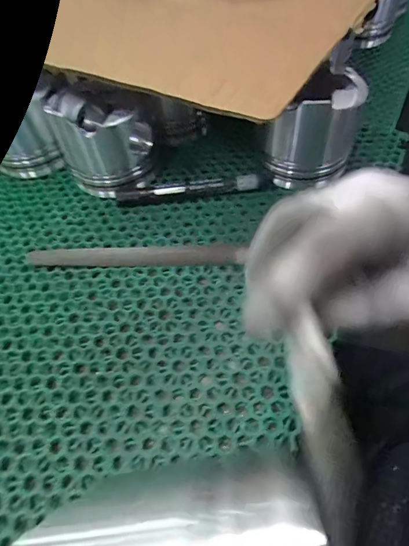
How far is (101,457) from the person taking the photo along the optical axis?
232mm

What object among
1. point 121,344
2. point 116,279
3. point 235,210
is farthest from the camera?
point 235,210

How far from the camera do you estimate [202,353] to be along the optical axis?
0.27 metres

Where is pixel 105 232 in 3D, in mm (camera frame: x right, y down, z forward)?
(-91, -37, 339)

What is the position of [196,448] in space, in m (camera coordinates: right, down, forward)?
(-0.005, 0.111, 0.232)

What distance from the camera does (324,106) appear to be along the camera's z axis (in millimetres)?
281

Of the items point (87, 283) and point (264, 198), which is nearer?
point (87, 283)

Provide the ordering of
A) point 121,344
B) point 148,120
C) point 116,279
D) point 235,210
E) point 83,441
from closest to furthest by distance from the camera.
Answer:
point 83,441, point 121,344, point 116,279, point 235,210, point 148,120

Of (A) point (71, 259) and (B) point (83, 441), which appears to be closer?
(B) point (83, 441)

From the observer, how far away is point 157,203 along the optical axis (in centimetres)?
35.3

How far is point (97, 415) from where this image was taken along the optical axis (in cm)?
24.7

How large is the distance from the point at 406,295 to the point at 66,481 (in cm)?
21.8

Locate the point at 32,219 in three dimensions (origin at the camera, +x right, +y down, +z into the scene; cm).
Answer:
(-16.5, -5.1, 35.3)

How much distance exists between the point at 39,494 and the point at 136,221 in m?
0.22

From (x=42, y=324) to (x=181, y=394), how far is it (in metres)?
0.12

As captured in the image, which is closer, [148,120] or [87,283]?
[87,283]

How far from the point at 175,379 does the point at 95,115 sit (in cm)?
27.4

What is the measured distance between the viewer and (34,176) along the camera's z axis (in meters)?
0.40

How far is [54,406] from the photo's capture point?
0.824 feet

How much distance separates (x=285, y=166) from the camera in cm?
33.5

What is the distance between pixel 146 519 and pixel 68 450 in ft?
0.43

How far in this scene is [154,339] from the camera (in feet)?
0.91

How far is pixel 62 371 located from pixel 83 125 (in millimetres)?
239
